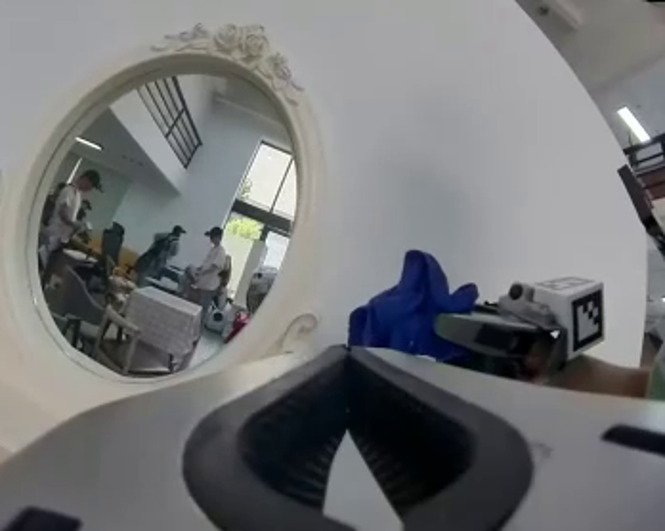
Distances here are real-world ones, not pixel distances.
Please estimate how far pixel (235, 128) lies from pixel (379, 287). roughly 390 mm
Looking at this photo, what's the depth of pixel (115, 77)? roughly 373 mm
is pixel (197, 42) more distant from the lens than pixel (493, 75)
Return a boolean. false
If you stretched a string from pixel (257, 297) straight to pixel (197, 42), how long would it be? roughly 469 mm
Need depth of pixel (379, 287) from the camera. roughly 515 mm
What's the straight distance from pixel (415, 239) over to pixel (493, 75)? roughly 587 mm
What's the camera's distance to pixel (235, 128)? roughly 472 mm
